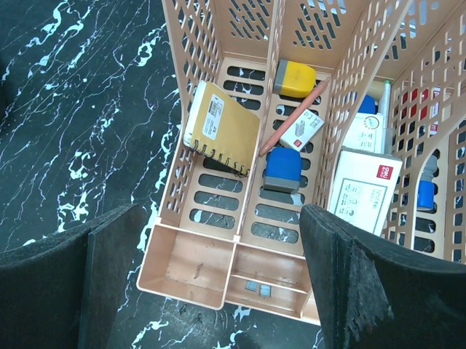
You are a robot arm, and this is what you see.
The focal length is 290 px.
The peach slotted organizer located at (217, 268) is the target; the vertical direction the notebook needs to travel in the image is down.
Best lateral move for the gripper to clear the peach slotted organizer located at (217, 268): right.
